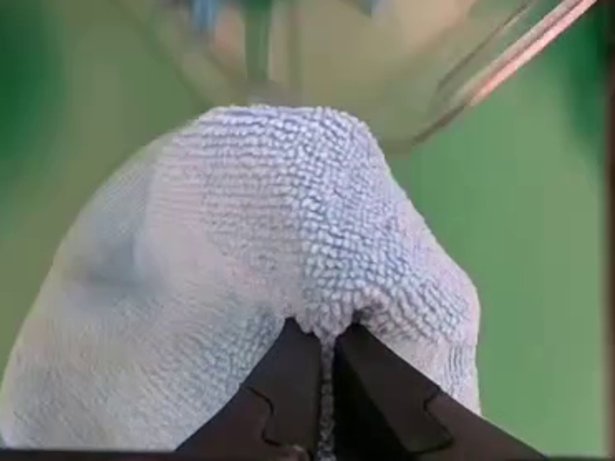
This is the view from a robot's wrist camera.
The spot at pixel (x=334, y=345) sits 9 cm from the camera.
The spot at pixel (x=55, y=128) sits 23 cm from the camera.
The spot at pixel (x=514, y=349) sits 29 cm from the camera.
The spot at pixel (x=259, y=428) sits 6 cm from the camera.
The spot at pixel (x=441, y=160) sits 28 cm from the camera.
The spot at pixel (x=607, y=304) sits 31 cm from the camera.
